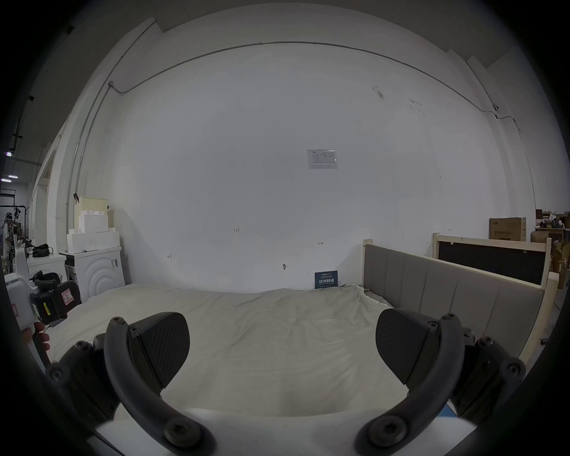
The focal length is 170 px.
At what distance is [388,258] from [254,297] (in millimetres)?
861

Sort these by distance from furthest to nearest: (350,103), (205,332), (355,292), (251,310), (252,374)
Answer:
(350,103), (355,292), (251,310), (205,332), (252,374)

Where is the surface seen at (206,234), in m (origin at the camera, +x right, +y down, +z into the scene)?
(-0.611, 0.050, 1.214)

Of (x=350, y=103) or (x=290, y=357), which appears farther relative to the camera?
(x=350, y=103)

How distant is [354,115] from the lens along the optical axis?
119.6 cm

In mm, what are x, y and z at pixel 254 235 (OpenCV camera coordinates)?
(-225, 50, 1215)

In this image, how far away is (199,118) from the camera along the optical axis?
46.98 inches

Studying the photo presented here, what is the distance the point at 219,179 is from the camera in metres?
1.208

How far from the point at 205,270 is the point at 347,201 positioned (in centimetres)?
122.6

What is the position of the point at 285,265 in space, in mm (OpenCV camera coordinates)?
(2, 274, 1218)

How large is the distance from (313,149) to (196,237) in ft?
3.755

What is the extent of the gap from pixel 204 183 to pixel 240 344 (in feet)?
3.750

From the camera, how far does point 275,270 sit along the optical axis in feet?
3.994

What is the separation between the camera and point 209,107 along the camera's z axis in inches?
46.92

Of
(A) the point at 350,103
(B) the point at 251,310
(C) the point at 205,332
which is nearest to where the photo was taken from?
(C) the point at 205,332

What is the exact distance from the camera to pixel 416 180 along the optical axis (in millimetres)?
1203

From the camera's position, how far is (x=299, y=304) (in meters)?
0.926

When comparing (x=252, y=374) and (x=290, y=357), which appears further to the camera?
(x=290, y=357)

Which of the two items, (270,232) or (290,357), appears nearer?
(290,357)

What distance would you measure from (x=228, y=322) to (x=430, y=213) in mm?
1837

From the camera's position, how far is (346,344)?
1.695 ft

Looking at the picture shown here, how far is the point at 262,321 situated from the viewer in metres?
0.747

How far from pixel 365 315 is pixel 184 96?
2356mm
